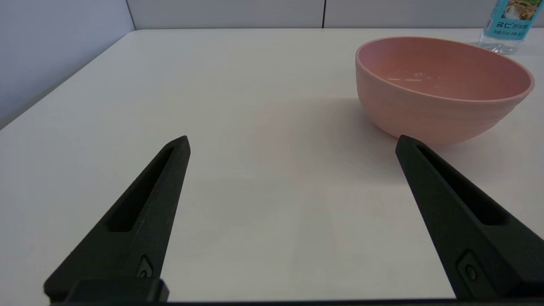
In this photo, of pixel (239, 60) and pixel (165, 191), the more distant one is pixel (239, 60).
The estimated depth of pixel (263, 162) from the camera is 26 cm.
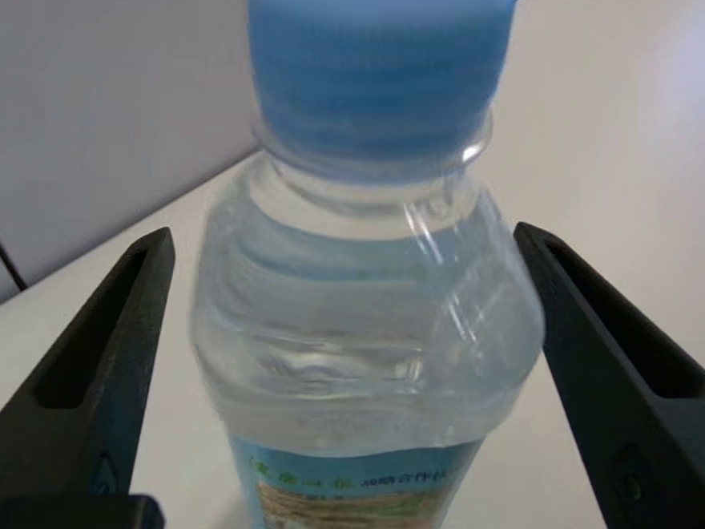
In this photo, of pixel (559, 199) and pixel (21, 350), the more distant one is pixel (559, 199).
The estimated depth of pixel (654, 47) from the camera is 48 cm.
